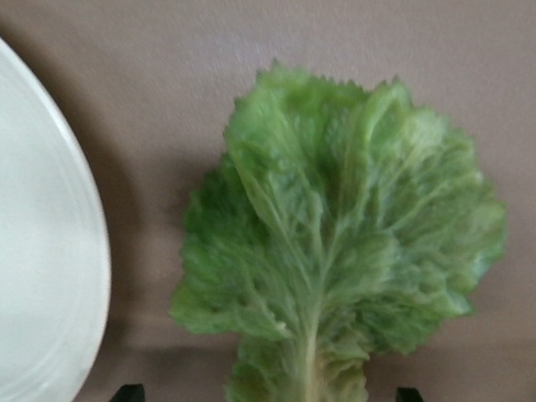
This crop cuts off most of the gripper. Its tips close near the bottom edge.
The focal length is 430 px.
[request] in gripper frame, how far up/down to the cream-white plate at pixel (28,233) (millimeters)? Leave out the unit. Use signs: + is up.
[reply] 63
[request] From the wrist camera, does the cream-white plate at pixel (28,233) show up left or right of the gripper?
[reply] left
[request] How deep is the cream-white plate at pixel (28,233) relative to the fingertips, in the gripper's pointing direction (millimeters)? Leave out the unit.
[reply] 9
